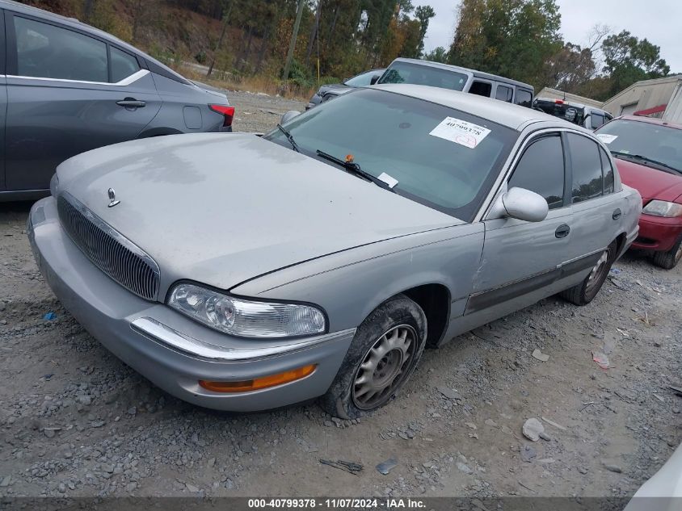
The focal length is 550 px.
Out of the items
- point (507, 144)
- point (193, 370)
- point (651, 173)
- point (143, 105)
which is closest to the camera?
point (193, 370)

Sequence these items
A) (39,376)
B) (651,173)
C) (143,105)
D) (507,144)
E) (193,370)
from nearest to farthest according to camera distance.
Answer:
1. (193,370)
2. (39,376)
3. (507,144)
4. (143,105)
5. (651,173)

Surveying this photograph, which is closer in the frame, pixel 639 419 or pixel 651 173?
pixel 639 419

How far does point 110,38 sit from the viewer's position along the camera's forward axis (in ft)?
14.5

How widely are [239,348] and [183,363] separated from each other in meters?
0.22

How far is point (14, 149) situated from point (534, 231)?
358 cm

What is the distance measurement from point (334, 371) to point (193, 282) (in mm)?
758

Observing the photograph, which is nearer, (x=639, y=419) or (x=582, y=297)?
(x=639, y=419)

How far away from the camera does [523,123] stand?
11.5ft

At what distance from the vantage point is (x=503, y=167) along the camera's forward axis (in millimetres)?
3212

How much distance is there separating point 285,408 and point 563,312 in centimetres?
342

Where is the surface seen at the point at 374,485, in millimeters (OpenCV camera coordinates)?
(152, 1046, 2481)

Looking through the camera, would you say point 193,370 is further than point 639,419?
No

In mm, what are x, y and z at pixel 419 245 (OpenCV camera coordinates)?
(383, -47, 2657)

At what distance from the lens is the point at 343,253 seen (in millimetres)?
2371

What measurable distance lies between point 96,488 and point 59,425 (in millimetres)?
429

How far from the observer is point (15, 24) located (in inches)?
154

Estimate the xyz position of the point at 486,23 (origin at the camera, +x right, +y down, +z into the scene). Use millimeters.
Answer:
(14751, -23531, 55261)

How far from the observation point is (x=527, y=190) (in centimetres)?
322

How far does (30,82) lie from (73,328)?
198 centimetres

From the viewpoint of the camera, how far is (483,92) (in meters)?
10.2

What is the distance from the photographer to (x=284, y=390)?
2.31 m

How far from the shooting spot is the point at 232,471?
2.37 m
